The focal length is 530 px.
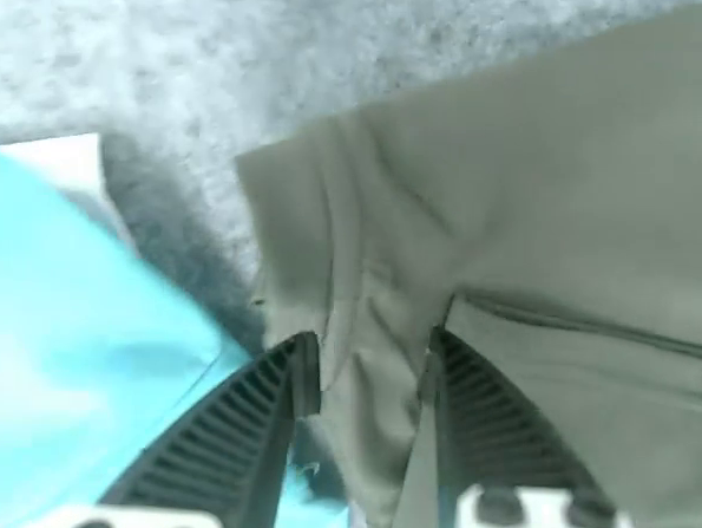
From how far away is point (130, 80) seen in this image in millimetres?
147

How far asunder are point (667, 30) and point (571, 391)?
98 mm

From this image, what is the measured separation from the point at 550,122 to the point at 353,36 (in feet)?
0.186

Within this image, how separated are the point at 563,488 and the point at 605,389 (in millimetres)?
79

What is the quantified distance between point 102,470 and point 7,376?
0.030 metres

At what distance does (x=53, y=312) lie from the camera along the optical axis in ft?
0.399

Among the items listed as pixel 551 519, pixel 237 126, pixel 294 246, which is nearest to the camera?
pixel 551 519

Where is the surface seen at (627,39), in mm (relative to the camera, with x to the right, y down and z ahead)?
(71, -58, 138)

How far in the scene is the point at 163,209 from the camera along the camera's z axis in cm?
15.7

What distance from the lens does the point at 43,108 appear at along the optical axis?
150 millimetres

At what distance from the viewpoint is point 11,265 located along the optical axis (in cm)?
11.9

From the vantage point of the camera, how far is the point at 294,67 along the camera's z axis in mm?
144

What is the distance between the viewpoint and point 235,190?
15.5cm

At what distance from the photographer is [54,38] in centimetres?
14.4

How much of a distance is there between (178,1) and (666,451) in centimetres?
18.4

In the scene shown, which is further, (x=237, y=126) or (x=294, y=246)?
(x=237, y=126)

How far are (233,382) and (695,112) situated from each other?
0.445 feet

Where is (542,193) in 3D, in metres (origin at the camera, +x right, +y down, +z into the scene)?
(0.049, -0.018, 0.138)

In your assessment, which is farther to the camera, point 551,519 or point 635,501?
point 635,501

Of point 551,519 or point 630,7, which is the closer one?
point 551,519

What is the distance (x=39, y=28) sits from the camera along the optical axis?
5.65 inches

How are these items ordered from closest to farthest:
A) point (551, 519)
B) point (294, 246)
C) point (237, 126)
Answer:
point (551, 519) → point (294, 246) → point (237, 126)

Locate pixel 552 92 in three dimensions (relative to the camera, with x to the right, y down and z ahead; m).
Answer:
(0.053, -0.045, 0.139)
